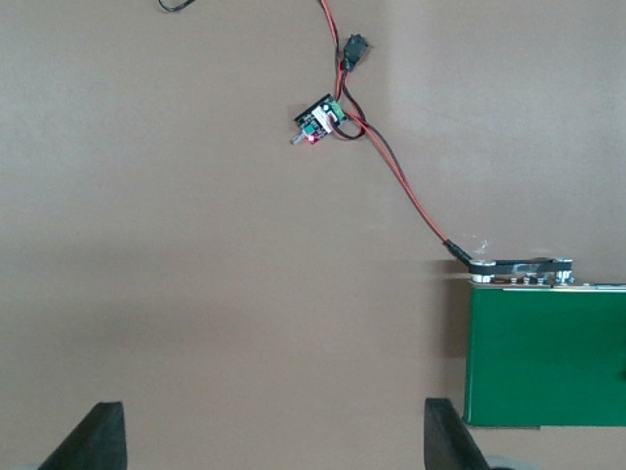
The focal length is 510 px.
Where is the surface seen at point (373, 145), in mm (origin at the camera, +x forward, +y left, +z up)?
(574, -68, 102)

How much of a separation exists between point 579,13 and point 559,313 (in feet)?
1.095

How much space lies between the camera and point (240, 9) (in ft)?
1.809

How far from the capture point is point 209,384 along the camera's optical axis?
0.604 meters

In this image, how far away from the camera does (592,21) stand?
0.562 meters

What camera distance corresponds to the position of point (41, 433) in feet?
1.988

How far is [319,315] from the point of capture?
23.54 inches

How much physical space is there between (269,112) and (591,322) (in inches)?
16.19

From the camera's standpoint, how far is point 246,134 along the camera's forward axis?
56.9cm

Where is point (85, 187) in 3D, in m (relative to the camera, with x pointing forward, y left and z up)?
(0.572, 0.258, 0.054)

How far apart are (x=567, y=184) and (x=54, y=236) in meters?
0.594

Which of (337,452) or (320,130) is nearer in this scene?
(320,130)

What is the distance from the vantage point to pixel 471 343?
54.0cm

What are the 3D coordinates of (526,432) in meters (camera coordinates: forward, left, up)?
(0.623, -0.260, -0.240)

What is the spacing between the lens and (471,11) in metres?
0.558

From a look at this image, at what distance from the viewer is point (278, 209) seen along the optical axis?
0.581m

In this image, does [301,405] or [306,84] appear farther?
[301,405]

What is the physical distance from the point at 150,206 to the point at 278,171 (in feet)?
0.498

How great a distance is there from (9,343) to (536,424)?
0.598 metres

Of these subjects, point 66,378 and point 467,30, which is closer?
point 467,30

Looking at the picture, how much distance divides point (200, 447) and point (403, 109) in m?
0.463
